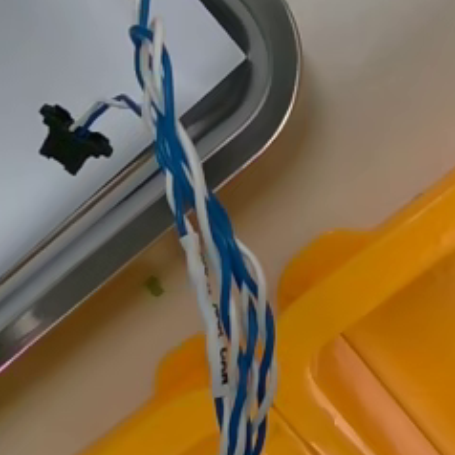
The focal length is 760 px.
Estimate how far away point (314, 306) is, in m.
0.22
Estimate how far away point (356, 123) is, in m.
0.28
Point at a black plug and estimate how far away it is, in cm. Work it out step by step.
Pixel: (71, 148)
Edges: (56, 160), (79, 127)
Span in the image = √((79 − 56)² + (160 − 127)²) = 40 px
Physical span ≈ 1.5 cm
Distance = focal length × physical span ÷ span in the image = 760 × 1.5 ÷ 40 = 28.5 cm
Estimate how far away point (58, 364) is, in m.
0.30
